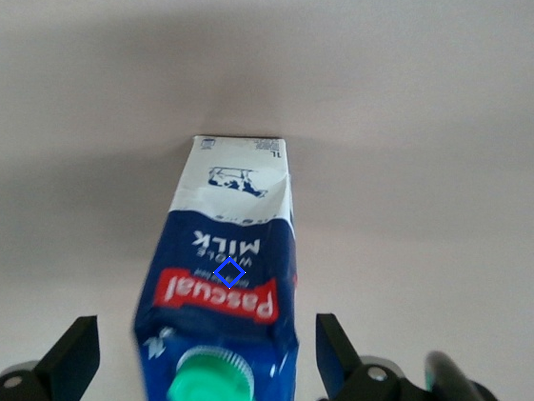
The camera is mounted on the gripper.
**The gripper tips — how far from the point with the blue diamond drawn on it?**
Close to 0.026 meters.

